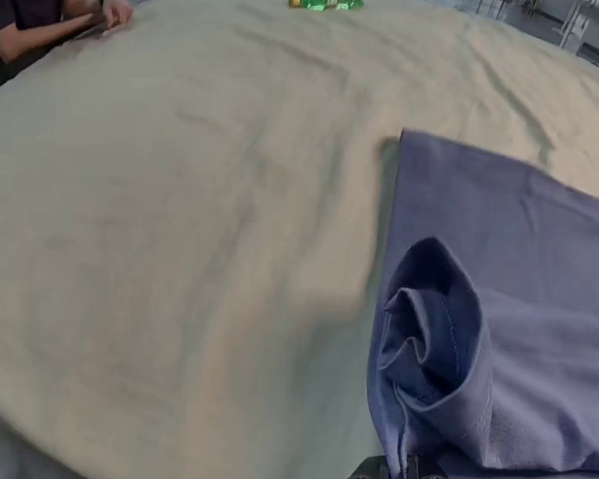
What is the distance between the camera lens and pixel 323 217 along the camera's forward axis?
196mm

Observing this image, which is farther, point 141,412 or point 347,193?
point 347,193

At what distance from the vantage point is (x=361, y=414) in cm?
12.6

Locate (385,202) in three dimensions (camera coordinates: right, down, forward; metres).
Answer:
(0.051, -0.023, 0.205)

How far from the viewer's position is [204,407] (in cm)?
13.3

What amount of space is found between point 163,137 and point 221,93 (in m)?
0.080

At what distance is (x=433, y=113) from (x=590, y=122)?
27.7cm

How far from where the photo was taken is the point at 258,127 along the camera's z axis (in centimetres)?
26.5

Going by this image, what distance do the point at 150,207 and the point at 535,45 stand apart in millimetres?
900

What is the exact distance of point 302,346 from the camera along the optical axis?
0.148 meters

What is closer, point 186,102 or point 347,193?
point 347,193

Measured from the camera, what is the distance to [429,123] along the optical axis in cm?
27.4

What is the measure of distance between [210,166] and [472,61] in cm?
41.7

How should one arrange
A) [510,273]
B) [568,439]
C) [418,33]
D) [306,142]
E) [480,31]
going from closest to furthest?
[568,439]
[510,273]
[306,142]
[418,33]
[480,31]

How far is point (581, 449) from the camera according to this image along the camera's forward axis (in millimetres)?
101

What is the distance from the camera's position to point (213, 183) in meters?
0.221

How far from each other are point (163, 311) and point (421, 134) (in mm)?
215

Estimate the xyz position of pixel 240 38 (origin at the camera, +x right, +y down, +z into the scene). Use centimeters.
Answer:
(-9.8, -28.2, 44.2)

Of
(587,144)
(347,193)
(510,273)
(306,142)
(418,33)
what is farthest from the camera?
(418,33)

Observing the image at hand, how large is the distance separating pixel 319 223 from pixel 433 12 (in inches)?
31.60

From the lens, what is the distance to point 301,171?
0.741ft

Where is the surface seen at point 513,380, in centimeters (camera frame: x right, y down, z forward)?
(9.8, 6.5, 12.8)

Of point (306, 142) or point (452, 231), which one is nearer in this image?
point (452, 231)
